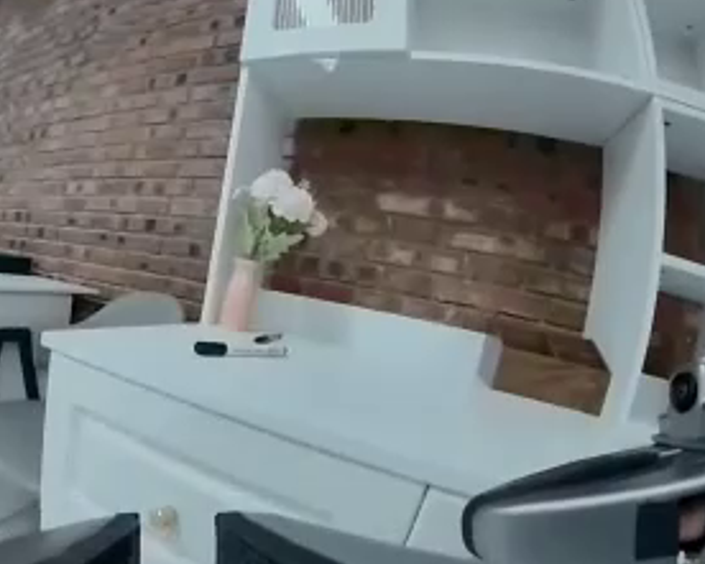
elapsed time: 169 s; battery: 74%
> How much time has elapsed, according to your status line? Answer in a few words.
169 seconds
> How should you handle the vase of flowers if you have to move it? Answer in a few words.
Grip the vase gently, keep upright
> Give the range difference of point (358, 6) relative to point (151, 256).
-37.5 cm
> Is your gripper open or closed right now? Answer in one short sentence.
My gripper is open.
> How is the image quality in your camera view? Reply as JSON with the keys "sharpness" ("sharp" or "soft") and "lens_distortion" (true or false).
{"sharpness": "soft", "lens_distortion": true}
